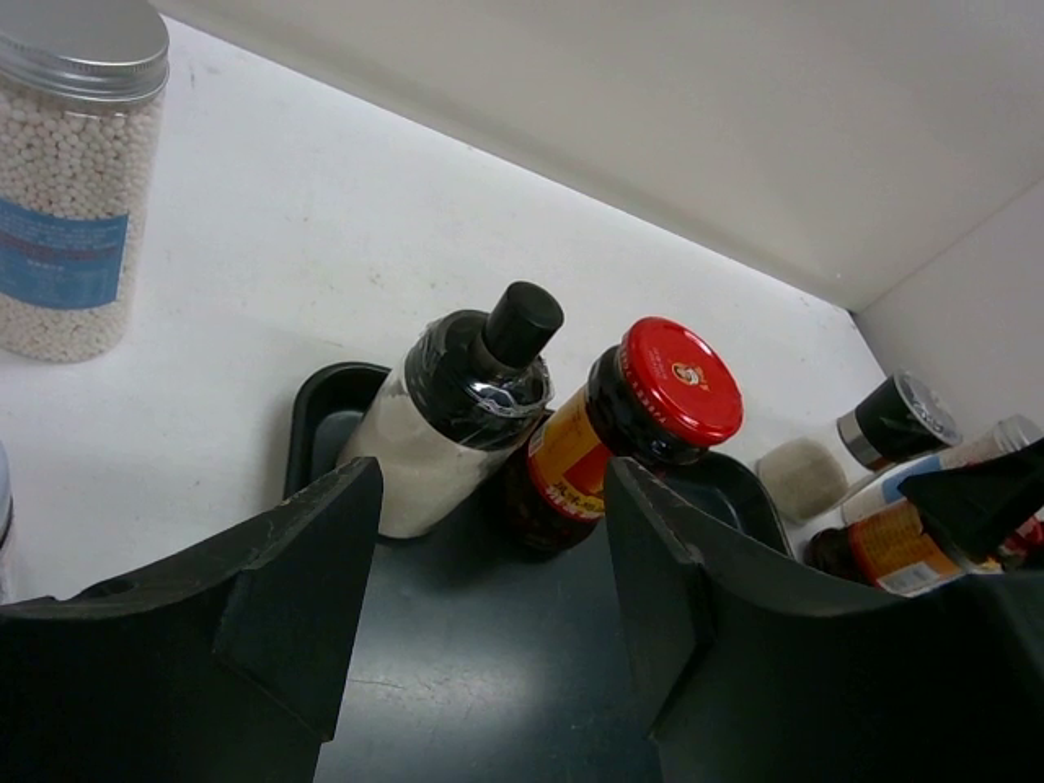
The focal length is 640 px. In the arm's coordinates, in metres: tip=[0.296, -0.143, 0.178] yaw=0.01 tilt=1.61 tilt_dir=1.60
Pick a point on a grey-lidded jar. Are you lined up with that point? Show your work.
Grey-lidded jar: at (82, 61)
Spot straight below the gripper: (287, 679)
Error right in the image ≈ -0.129 m
Error up in the image ≈ 0.109 m
Image right, in the arm's axes = (cos(yaw), sin(yaw)) = (cos(0.01), sin(0.01)) = (1.000, 0.010)
Image up, in the arm's axes = (-sin(yaw), cos(yaw)) = (-0.010, 1.000)
Move = error right × image right + error up × image up = -0.129 × (1.000, 0.010) + 0.109 × (-0.010, 1.000) = (-0.130, 0.108) m
Target = tip + move = (0.296, -0.143) + (-0.130, 0.108) = (0.166, -0.035) m
Length of the move = √((-0.130)² + 0.108²) = 0.169 m
Lined up (within 0.02 m)? 0.169 ≥ 0.02, so no
